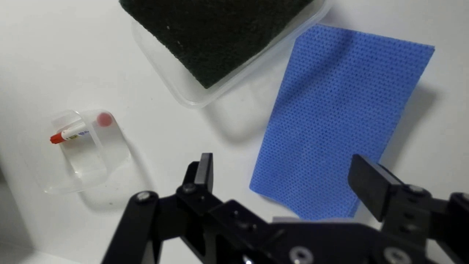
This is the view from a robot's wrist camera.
Work out how long the blue towel is. [inches] Round it. Tell me briefly. Roughly 8 in.
How much is the width of the blue towel? [inches] Round it. Tell me briefly. Probably around 5 in.
What depth does the camera see the blue towel at? [inches] Round it. Tell me briefly. 11 in.
